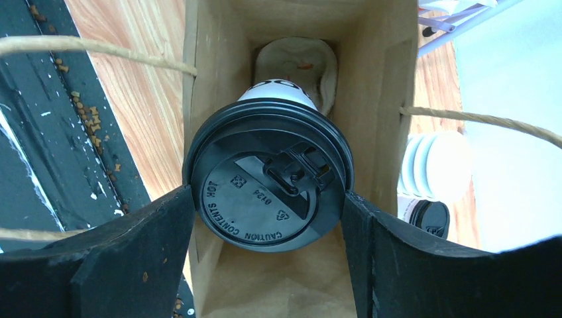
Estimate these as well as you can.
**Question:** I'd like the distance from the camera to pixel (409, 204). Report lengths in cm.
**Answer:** I'd say 47.9 centimeters.

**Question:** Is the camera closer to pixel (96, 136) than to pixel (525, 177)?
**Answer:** Yes

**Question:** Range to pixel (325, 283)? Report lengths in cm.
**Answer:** I'd estimate 19.0 centimeters.

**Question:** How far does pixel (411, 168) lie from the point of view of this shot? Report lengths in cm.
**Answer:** Looks like 34.6 centimeters.

